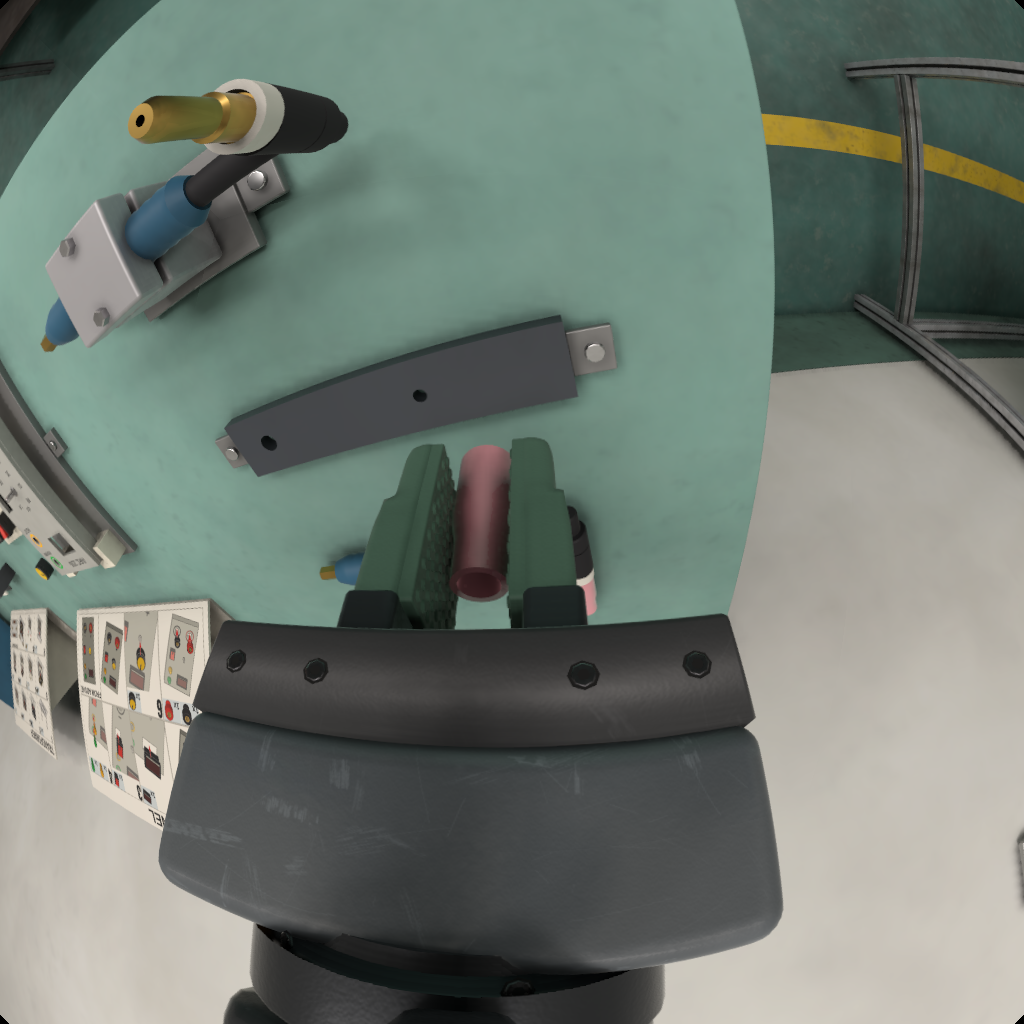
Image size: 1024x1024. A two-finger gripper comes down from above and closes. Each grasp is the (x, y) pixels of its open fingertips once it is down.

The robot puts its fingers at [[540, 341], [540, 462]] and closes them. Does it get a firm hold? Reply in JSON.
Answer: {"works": false, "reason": "finger_hits_object"}

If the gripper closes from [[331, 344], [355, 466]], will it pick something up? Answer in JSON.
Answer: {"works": true}

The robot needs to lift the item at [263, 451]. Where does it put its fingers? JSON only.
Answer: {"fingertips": [[354, 348], [402, 446]]}

